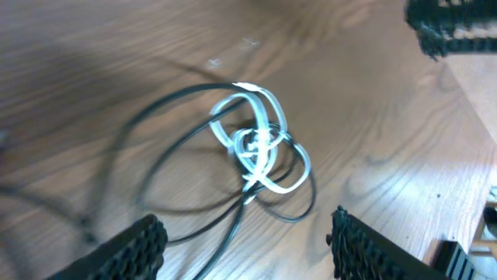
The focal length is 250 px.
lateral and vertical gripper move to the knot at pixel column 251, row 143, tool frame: 0.001 m to the right and 0.055 m down
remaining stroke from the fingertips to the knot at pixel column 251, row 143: 0.180 m
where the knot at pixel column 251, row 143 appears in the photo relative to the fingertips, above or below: above
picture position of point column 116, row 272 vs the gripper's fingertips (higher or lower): lower
